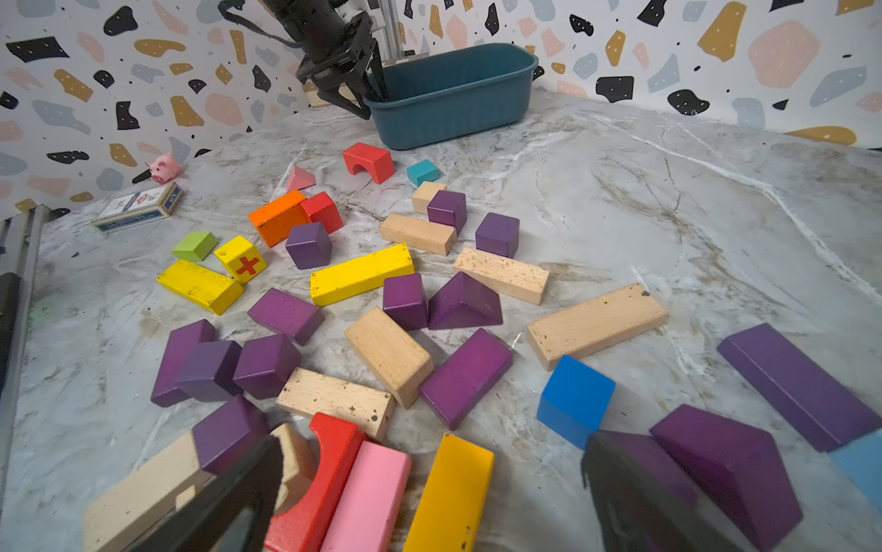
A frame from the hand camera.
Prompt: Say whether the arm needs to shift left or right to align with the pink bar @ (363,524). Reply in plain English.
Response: In this image, the pink bar @ (363,524) sits on the gripper's left.

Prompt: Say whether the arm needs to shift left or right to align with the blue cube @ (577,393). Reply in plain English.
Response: In this image, the blue cube @ (577,393) sits on the gripper's right.

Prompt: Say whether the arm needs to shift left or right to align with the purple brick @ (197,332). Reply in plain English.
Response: In this image, the purple brick @ (197,332) sits on the gripper's left.

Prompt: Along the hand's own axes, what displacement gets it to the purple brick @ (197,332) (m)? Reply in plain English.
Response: In the gripper's own frame, the offset from the fingertips to the purple brick @ (197,332) is 0.20 m to the left, 0.06 m down and 0.14 m forward.

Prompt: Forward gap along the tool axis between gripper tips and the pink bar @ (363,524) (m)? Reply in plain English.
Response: Counting only the direction the gripper points, the pink bar @ (363,524) is ahead of the jaw tips by 0.02 m.

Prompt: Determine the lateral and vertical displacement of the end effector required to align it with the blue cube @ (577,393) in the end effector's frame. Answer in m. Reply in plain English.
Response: Aligning the claw with the blue cube @ (577,393) in the end effector's frame takes 0.07 m to the right and 0.04 m down.

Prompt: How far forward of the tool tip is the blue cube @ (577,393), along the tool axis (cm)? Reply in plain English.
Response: In the pointing direction, the distance still to close between the jaws and the blue cube @ (577,393) is 6 cm.

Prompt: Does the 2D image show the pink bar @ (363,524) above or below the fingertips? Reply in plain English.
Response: The pink bar @ (363,524) appears below the fingertips in the 2D image.

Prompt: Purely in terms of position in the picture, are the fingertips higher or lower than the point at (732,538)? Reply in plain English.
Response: The fingertips are higher in the picture.

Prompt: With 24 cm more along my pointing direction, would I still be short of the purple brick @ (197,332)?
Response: no

